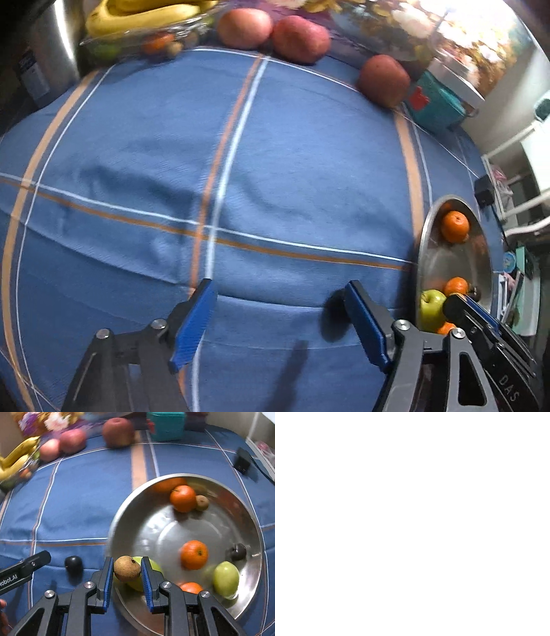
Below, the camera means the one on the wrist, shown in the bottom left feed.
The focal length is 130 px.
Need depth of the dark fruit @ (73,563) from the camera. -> 0.156 m
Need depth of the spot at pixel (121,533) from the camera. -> 0.165 m
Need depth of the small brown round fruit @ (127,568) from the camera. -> 0.107 m
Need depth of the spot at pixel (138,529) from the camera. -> 0.186 m
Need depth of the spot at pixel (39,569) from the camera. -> 0.172 m
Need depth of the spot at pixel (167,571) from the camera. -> 0.164 m
